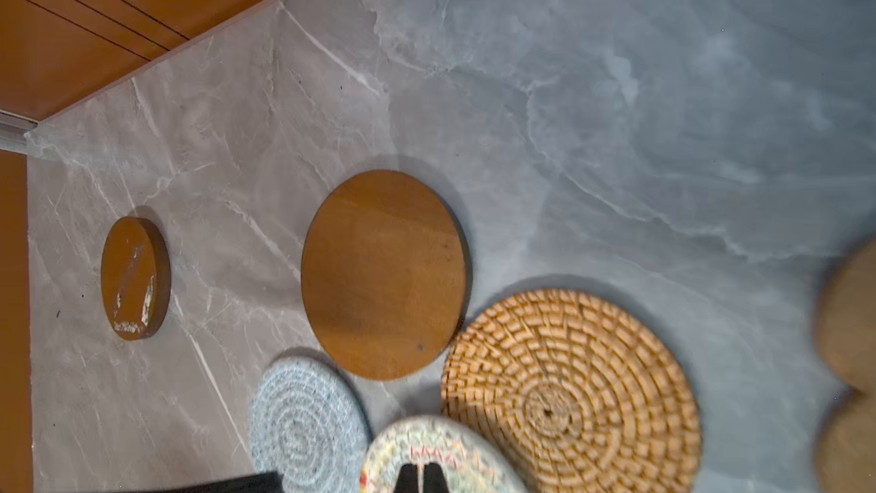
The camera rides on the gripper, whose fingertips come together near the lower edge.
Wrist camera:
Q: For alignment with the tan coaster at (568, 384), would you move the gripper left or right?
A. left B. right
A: B
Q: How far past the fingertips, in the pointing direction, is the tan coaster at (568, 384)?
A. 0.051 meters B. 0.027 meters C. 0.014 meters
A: A
